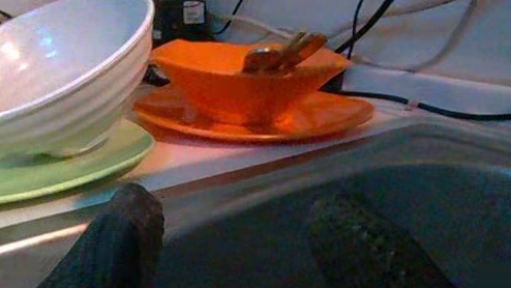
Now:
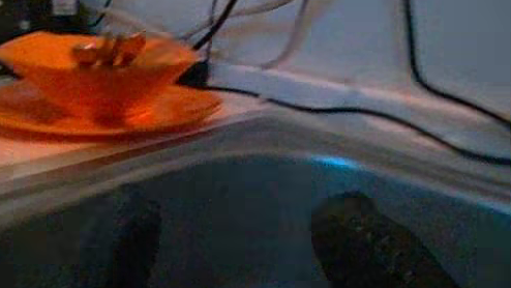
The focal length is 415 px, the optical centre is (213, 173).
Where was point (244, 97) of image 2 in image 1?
[390, 104]
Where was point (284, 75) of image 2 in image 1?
[437, 79]
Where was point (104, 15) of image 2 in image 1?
[231, 22]
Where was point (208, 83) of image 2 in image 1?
[344, 88]
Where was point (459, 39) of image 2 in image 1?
out of view
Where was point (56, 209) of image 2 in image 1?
[233, 213]
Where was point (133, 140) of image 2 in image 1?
[286, 145]
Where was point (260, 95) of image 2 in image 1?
[409, 101]
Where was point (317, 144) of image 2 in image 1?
[493, 155]
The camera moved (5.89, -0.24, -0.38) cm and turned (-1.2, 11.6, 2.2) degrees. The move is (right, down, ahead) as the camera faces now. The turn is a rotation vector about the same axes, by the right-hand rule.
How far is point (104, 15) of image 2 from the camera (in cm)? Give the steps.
In image 1: (231, 22)
Lens distortion: small
With the camera's turn undone = (231, 22) rotated by (1.2, -11.6, -2.2) degrees = (140, 11)
Disparity in x = 140 - 104 = 36 px
Pixels from centre = 140 - 213 = -73 px
Depth = (focal length · move right - pixels from centre · move ahead) / disparity = (415 · 5.89 - (-73) · (-0.38)) / 36 = (2444.35 - 27.74) / 36 = 2416.61 / 36 = 67.1 cm
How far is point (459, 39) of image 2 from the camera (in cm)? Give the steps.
In image 1: out of view, so can't triangulate
Depth by eye ≈ 33.3 cm
